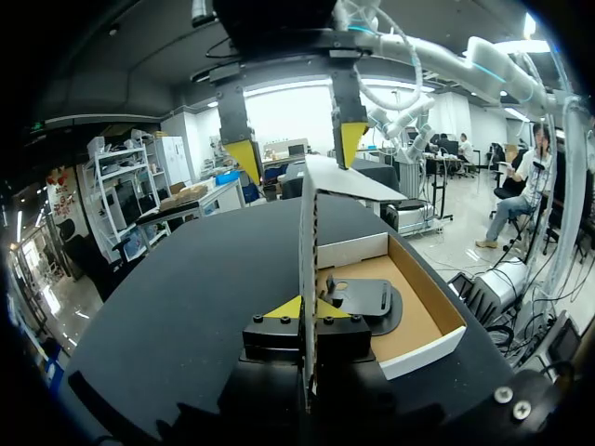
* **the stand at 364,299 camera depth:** 8.7 inches
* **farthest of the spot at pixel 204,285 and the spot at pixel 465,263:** the spot at pixel 465,263
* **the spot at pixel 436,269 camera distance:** 48.8 inches
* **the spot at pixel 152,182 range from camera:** 100.1 inches
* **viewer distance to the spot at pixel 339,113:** 4.6 inches
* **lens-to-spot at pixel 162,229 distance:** 111.6 inches
